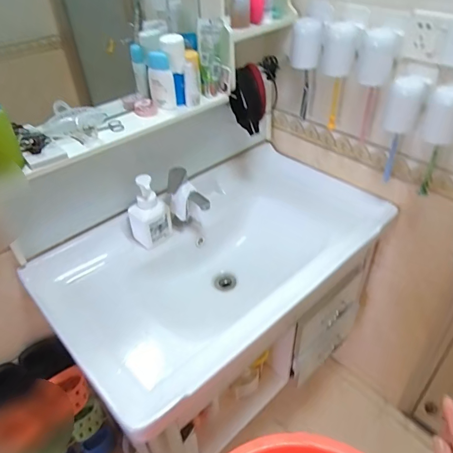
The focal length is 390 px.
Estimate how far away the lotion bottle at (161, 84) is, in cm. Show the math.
Endpoints: (157, 50), (164, 109)
True size ≈ 12.9 cm
Size in pixels = √((164 − 157)² + (109 − 50)²) = 59 px
Distance from the camera = focal length × true size ÷ size in pixels = 390 × 12.9 ÷ 59 = 85.3 cm
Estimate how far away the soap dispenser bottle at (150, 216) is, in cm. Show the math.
Endpoints: (141, 174), (155, 245)
True size ≈ 17.5 cm
Size in pixels = √((155 − 141)² + (245 − 174)²) = 72 px
Distance from the camera = focal length × true size ÷ size in pixels = 390 × 17.5 ÷ 72 = 94.8 cm
